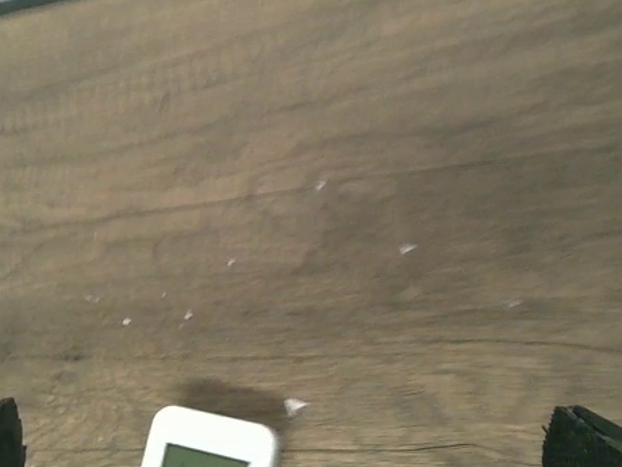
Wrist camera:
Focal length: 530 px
camera-to-spot at (88, 71) distance: 33.0 cm
camera distance the spot at (235, 45) minus the spot at (456, 310): 8.3 cm
the spot at (66, 191) vs the spot at (591, 244) farther: the spot at (66, 191)
camera-to-spot at (230, 391) distance: 23.5 cm
depth to the spot at (225, 253): 26.2 cm
